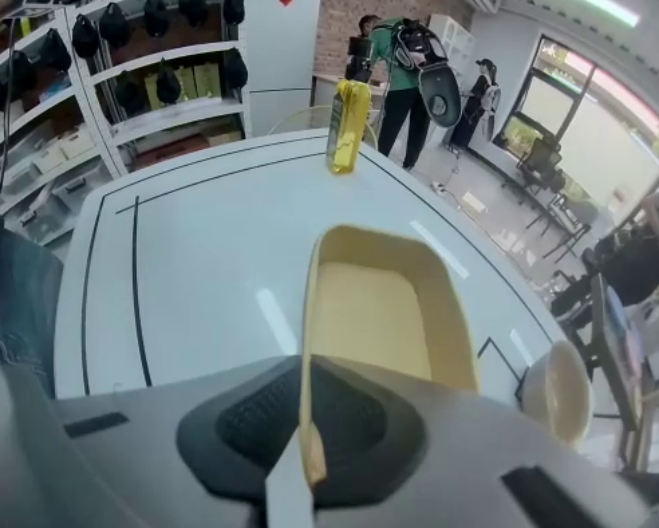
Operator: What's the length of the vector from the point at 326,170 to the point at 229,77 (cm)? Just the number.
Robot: 126
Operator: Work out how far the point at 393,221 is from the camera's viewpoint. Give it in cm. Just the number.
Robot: 28
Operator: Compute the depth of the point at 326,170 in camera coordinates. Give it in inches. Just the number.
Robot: 13
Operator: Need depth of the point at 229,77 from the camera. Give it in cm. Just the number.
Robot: 86
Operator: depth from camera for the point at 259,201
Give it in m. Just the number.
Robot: 0.26
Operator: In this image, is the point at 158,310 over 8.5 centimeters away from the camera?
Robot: yes
